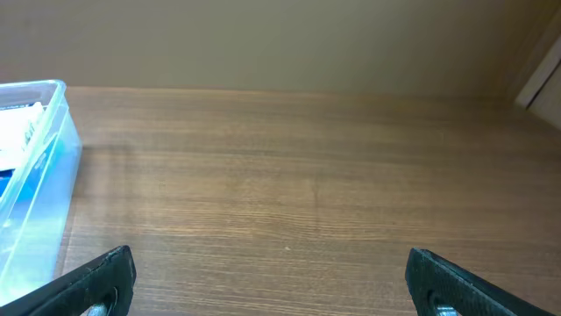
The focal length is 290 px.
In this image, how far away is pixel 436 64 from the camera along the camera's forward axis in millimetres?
573

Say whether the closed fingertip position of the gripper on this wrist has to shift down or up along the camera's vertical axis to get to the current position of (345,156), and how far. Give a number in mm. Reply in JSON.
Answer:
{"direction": "up", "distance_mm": 35}

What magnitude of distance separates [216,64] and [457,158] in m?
0.465

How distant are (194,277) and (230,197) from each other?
0.360ft

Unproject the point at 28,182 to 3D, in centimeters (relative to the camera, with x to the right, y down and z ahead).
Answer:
(-21.1, 2.1, 23.8)

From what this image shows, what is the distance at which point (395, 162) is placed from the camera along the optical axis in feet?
1.387

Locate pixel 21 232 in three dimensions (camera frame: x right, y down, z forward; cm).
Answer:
(-20.0, 5.9, 22.0)

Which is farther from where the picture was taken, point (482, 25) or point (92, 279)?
point (482, 25)

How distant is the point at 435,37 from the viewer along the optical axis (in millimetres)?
541

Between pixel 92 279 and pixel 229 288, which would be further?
pixel 229 288

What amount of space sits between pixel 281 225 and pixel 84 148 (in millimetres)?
322

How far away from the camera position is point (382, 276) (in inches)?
10.77

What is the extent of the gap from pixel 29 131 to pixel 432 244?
0.477 m

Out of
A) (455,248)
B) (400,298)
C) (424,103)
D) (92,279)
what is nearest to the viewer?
(92,279)

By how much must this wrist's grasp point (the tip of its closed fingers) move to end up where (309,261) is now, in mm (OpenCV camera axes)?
(32, 69, 189)

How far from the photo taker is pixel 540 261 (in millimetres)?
294

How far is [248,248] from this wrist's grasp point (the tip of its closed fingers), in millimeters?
209

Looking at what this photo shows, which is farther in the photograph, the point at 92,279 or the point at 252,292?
the point at 252,292

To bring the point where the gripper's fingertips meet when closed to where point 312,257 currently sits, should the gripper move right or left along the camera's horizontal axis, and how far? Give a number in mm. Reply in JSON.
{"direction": "right", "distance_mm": 35}

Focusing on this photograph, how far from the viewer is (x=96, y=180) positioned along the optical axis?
36.7cm

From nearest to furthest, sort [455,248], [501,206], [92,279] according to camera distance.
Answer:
[92,279] → [455,248] → [501,206]

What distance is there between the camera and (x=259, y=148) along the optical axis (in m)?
0.436

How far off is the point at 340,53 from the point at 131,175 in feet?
1.424

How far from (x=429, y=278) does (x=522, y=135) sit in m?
0.581

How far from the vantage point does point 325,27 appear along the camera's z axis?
20.94 inches

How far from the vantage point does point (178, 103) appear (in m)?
0.550

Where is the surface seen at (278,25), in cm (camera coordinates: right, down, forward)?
(0.1, -24.5, 53.1)
